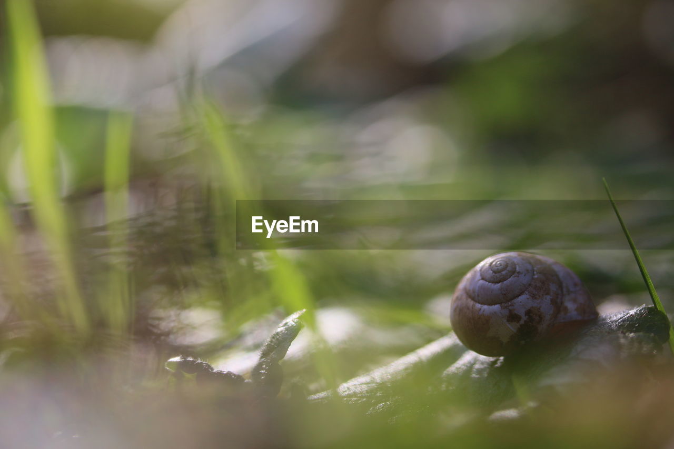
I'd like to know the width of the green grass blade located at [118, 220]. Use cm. 0.4 centimeters
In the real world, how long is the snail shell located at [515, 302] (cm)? 2.0 centimeters
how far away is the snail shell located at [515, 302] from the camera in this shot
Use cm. 9.1 centimeters
